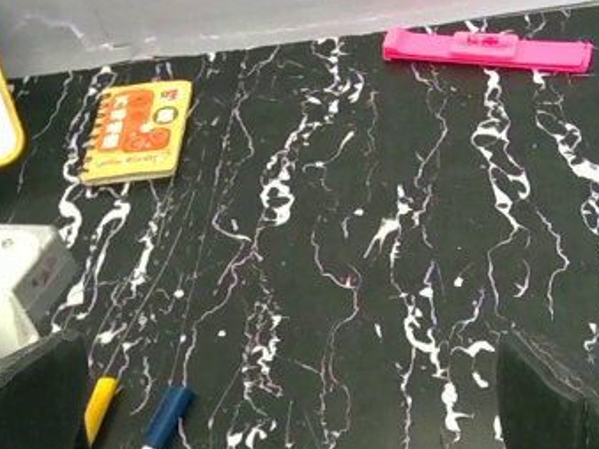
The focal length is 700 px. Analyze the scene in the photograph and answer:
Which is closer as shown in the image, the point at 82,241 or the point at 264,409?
the point at 264,409

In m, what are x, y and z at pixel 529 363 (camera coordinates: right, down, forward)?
(0.042, 0.025, 0.123)

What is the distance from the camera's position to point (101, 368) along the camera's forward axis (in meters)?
0.456

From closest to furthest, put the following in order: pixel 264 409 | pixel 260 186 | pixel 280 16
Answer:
1. pixel 264 409
2. pixel 260 186
3. pixel 280 16

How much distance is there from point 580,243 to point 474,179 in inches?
3.38

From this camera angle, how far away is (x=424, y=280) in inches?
17.23

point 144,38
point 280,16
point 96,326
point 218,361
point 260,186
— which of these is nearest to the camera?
point 218,361

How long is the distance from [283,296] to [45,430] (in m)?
0.335

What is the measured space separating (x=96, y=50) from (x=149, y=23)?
61mm

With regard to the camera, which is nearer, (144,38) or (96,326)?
(96,326)

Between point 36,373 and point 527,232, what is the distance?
0.374 meters

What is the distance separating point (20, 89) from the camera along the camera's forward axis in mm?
673

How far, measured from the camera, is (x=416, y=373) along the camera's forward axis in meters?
0.400

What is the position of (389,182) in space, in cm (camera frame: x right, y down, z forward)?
(6.4, -2.9, 49.4)

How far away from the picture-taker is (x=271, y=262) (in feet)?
1.559

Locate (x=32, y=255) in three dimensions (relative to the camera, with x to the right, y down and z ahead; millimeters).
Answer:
(-107, 13, 282)

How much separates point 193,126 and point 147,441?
0.272 m

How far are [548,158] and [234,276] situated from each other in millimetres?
230

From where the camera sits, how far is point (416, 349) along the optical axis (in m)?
0.410

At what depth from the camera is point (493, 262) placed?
0.433 m

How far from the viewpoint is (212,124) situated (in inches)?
22.70

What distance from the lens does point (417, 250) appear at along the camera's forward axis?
0.453 m

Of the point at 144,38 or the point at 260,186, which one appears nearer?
the point at 260,186
